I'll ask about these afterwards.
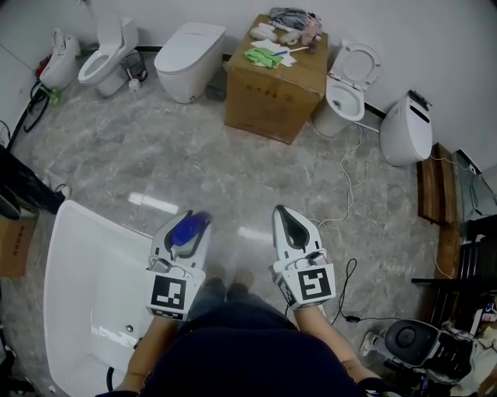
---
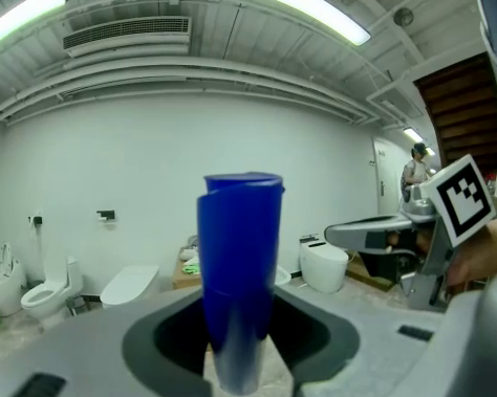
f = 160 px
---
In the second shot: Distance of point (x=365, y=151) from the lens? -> ~2.71 meters
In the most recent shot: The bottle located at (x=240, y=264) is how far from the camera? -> ~0.07 meters
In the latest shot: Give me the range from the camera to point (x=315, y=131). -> ~2.26 meters
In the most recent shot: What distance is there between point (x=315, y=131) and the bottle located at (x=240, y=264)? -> ~2.64 meters
